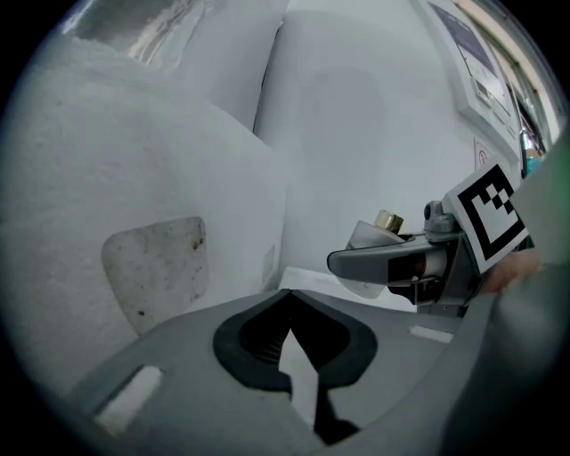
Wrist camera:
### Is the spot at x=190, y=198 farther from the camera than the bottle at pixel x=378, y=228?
No.

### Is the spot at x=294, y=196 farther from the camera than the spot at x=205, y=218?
Yes.

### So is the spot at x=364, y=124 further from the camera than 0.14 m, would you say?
Yes.

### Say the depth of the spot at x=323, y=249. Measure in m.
Estimated at 0.298 m.

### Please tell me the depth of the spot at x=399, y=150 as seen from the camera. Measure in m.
The camera is 0.220 m from the spot at x=399, y=150.

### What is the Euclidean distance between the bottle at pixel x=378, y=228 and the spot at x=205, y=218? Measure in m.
About 0.156 m apart.

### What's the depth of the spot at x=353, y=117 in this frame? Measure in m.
Roughly 0.224 m.

